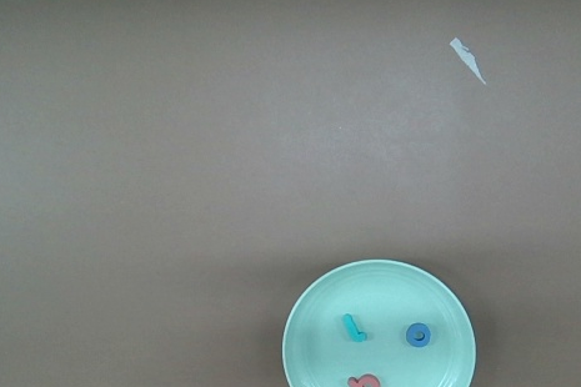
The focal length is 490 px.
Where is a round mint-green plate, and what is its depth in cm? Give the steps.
Position in the image: (387, 295)
Edge pixels: (283, 352), (475, 352)
Span in the image = 475 - 283 = 192 px
Physical span ≈ 19.7 cm
Depth = focal length × physical span / span in the image = 490 × 19.7 / 192 = 50.3 cm
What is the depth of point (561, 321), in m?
0.502
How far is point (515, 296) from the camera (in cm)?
50.2
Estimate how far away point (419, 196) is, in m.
0.498
